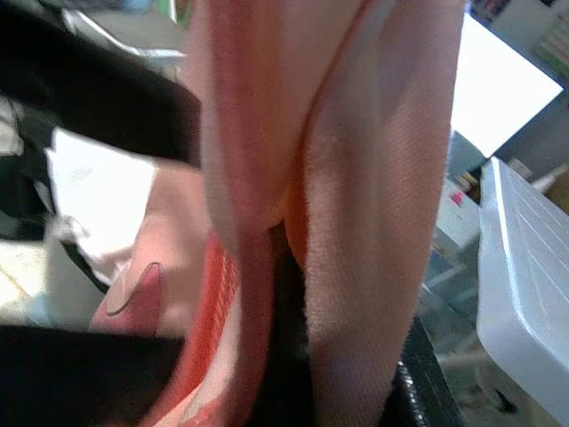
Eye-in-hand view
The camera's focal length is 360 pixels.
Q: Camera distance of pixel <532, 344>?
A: 30.0 cm
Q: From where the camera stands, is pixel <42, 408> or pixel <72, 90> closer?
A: Pixel <42, 408>
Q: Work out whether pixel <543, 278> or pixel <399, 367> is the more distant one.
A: Pixel <543, 278>
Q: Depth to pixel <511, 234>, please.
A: 49.2 cm
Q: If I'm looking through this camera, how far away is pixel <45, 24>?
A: 7.8 cm
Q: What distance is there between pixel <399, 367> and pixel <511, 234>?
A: 52.4 cm
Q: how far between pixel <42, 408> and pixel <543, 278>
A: 46.8 cm
